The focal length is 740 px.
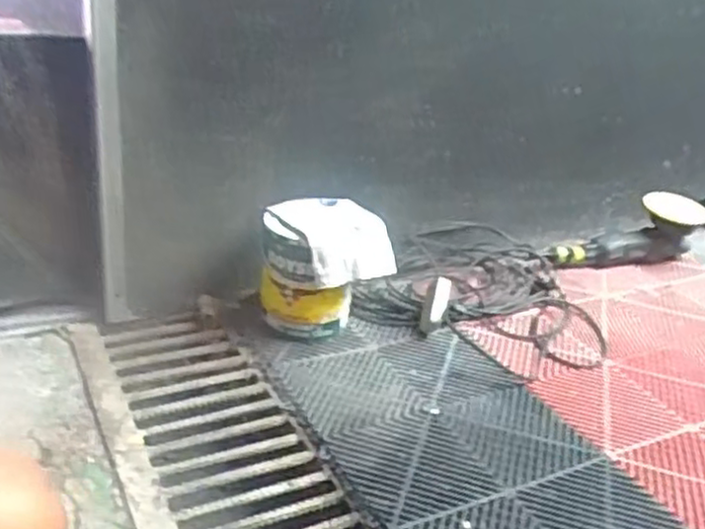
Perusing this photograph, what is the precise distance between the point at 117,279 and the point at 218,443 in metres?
0.448

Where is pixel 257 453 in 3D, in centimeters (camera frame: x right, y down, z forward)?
(-14.4, 28.6, 112.1)

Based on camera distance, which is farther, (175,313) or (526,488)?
(175,313)

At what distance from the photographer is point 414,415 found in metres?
1.195

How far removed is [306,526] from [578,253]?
1.019 metres

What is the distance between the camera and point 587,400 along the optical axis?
1286mm

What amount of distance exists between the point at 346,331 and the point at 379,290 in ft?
0.581

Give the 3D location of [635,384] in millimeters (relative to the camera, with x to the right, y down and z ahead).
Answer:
(517, 219, 1353)

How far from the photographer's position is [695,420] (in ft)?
4.204

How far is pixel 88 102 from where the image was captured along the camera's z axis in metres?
1.252

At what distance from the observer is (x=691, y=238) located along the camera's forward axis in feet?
5.968

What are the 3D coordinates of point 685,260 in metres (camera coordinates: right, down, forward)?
(0.826, -0.011, 1.836)

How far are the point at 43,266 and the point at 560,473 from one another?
951 mm

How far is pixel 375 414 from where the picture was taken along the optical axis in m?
1.198

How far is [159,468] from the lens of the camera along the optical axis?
1078 millimetres

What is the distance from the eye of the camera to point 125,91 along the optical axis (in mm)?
1300

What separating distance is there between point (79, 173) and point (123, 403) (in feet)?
1.370

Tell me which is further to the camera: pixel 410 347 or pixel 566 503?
pixel 410 347

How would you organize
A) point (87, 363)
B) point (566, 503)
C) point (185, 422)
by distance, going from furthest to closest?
1. point (87, 363)
2. point (185, 422)
3. point (566, 503)

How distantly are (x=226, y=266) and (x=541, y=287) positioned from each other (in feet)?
2.228

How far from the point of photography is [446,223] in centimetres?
167.0

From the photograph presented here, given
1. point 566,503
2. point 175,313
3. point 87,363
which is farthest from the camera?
point 175,313

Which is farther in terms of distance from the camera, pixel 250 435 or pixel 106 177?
pixel 106 177
